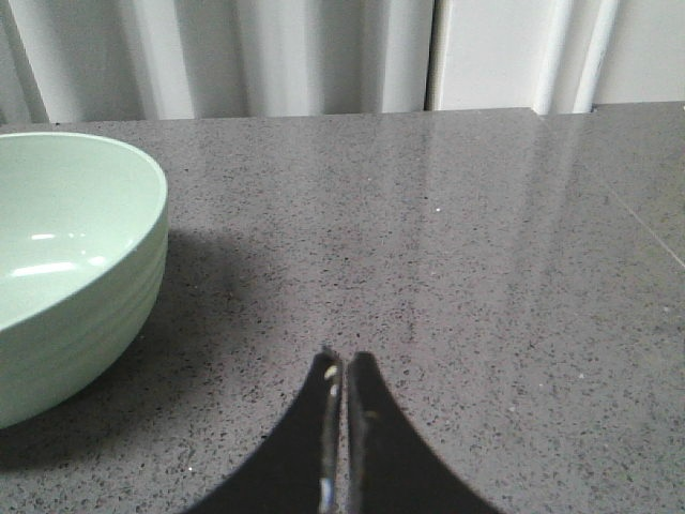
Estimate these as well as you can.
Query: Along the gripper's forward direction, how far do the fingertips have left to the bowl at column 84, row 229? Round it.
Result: ~24 cm
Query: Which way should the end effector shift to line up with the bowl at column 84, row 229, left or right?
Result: left
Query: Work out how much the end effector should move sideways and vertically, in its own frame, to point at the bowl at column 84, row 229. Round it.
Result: left 17 cm; down 4 cm
